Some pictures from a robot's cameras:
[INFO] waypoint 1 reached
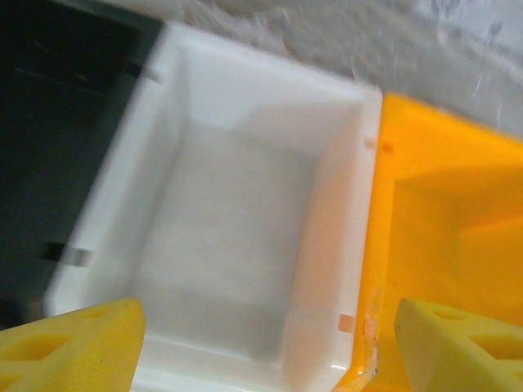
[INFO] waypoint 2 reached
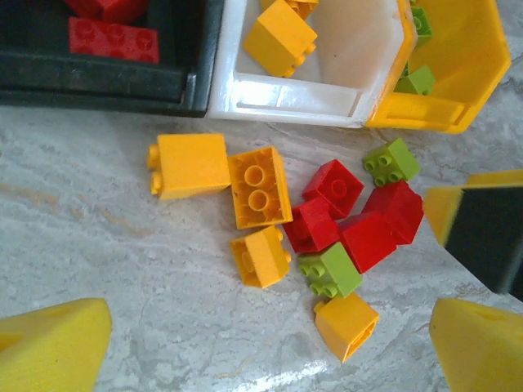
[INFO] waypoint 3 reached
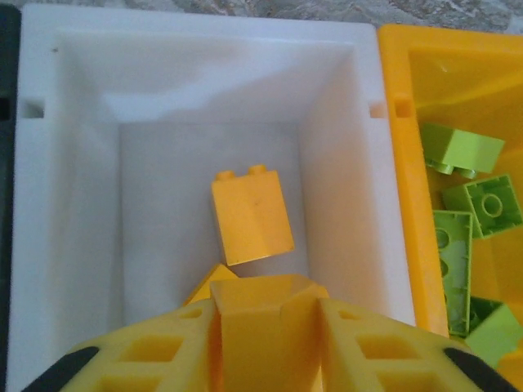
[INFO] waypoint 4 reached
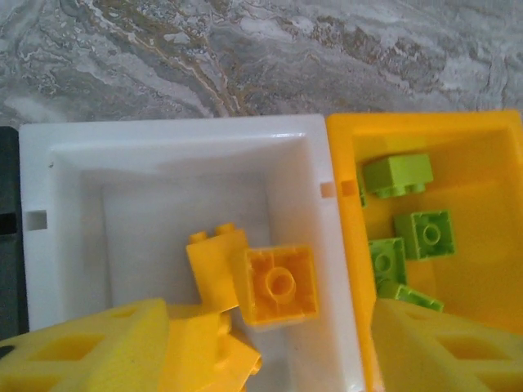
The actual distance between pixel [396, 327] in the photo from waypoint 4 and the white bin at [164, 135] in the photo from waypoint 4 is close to 10.3 centimeters.
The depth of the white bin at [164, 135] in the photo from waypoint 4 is 12.6 centimeters.
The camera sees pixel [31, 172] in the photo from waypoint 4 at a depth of 11.2 centimeters.
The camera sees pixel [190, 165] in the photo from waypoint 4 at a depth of 16.6 centimeters.
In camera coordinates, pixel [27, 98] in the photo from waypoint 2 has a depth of 15.5 centimeters.
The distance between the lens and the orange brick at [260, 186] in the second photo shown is 20.4 centimeters.
